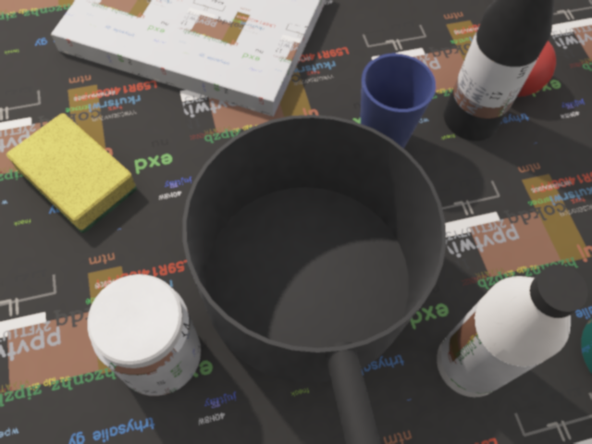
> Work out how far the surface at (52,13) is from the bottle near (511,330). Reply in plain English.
My estimate is 0.607 m.
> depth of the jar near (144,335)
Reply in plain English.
About 0.419 m.
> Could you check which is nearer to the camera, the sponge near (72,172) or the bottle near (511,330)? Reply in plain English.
Closer: the bottle
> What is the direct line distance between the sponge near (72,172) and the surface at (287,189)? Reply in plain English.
Around 0.205 m.
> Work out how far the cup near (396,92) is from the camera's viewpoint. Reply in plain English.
Its depth is about 0.594 m.
